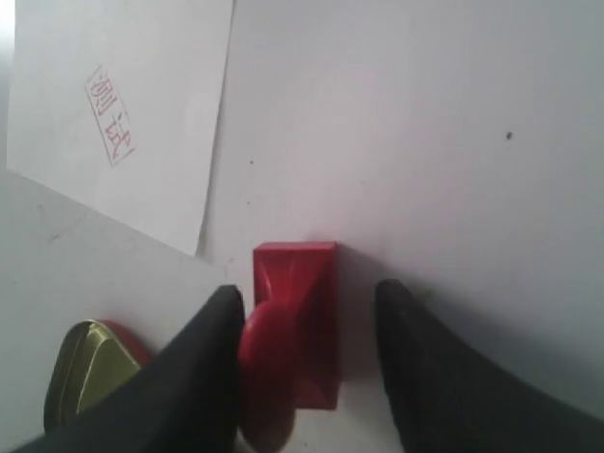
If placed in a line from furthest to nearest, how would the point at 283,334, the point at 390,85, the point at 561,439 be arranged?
the point at 390,85 > the point at 283,334 > the point at 561,439

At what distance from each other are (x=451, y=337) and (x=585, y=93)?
0.193 ft

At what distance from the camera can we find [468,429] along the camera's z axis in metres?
0.062

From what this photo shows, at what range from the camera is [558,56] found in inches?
4.01

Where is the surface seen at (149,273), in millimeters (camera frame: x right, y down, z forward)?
(-58, 18, 183)

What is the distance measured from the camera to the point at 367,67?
127 millimetres

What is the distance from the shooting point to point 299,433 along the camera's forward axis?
14.8 cm

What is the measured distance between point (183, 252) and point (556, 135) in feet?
0.402

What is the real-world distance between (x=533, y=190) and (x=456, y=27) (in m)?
0.043

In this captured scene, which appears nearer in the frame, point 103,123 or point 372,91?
point 372,91

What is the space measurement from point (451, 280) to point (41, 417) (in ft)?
0.696

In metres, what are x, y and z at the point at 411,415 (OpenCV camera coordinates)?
(0.020, 0.034, 0.090)

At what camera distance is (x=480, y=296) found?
4.52 inches

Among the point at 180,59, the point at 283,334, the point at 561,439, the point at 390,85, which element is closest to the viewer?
the point at 561,439

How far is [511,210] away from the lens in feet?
0.359

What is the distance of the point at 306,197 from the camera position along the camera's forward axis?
5.54 inches

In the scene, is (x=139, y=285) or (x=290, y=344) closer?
(x=290, y=344)

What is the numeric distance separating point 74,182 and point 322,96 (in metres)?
0.130

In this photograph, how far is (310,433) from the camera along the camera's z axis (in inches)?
5.72

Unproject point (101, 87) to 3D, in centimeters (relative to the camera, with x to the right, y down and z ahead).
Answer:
(-8.3, -5.7, 19.5)

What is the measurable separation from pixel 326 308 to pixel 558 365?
0.051 m

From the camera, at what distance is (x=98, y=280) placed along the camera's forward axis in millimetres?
202

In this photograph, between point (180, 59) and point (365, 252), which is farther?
point (180, 59)
